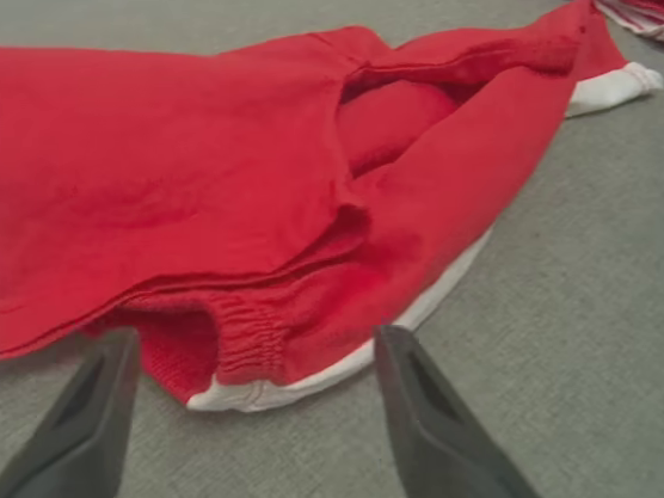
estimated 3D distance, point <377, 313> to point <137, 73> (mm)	122
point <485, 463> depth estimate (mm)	75
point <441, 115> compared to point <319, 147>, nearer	point <319, 147>
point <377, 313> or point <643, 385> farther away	point <643, 385>
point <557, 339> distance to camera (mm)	216
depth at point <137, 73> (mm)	212
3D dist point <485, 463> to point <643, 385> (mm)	164
